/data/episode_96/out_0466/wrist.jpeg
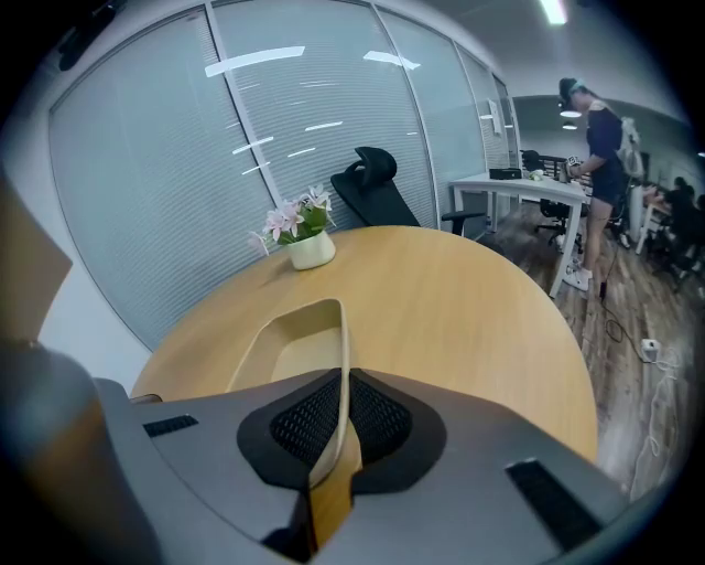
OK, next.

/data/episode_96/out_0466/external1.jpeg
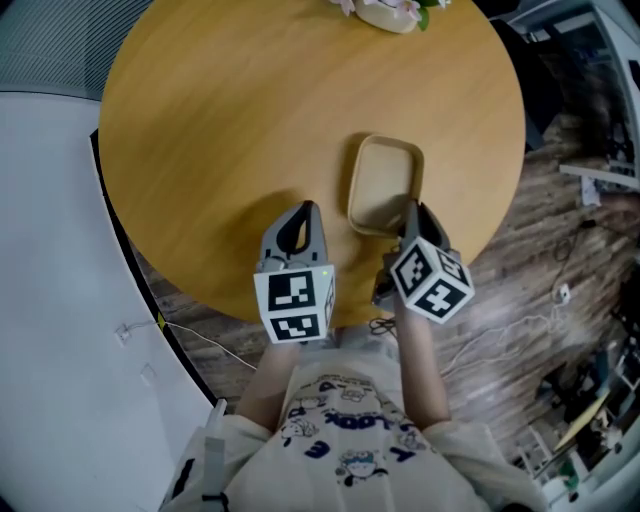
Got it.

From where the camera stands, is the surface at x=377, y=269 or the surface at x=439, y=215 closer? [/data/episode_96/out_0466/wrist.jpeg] The surface at x=377, y=269.
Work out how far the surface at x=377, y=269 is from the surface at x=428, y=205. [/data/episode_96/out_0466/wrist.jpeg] 109.9 cm.
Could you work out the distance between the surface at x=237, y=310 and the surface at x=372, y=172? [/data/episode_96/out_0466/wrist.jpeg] 65.5 cm.
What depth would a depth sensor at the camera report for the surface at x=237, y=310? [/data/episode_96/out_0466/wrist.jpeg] 36.5 cm.
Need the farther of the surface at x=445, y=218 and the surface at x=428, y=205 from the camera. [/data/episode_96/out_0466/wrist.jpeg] The surface at x=428, y=205.
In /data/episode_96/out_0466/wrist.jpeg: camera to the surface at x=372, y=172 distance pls 56.9 cm.
